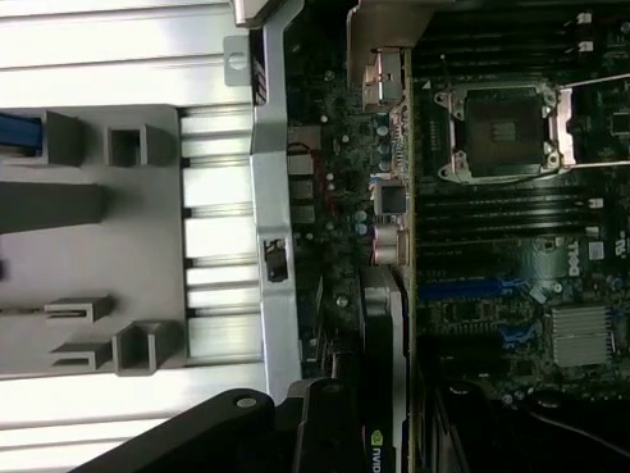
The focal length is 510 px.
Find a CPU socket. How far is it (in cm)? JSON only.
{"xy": [502, 124], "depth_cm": 38.0}
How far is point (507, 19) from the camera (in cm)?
37.6
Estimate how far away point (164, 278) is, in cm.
39.4
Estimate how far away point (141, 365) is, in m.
0.363
